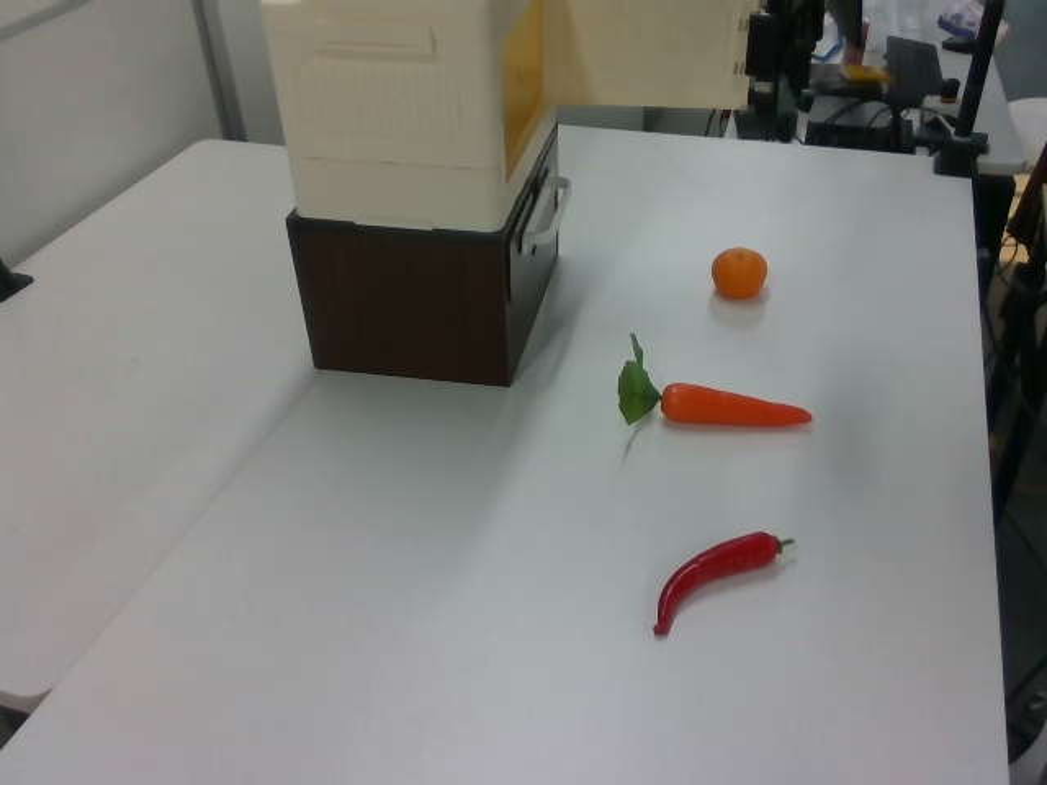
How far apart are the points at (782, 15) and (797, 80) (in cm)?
12.3
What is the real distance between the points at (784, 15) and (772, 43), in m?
0.036
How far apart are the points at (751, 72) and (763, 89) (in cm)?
3.0
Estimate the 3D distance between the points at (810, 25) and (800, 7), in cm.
2.7
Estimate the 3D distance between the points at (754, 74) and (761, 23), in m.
0.048
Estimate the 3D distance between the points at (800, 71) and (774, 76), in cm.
10.3
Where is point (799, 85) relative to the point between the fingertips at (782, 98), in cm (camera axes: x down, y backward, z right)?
-2.3, -2.8, 2.5
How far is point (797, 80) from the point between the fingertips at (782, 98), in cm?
4.4
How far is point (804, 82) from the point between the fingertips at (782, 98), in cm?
4.5
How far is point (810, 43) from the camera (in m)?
1.062
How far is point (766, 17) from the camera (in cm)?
96.9
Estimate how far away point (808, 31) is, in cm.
104.3
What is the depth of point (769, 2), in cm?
98.8
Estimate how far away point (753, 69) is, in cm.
99.7
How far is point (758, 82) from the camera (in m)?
1.017
